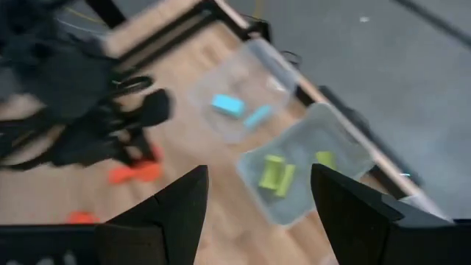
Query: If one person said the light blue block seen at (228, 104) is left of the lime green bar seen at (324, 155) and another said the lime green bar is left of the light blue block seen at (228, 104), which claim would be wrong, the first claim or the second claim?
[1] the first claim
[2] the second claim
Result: [2]
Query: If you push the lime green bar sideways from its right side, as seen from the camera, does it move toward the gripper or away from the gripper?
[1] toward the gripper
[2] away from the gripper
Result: [1]
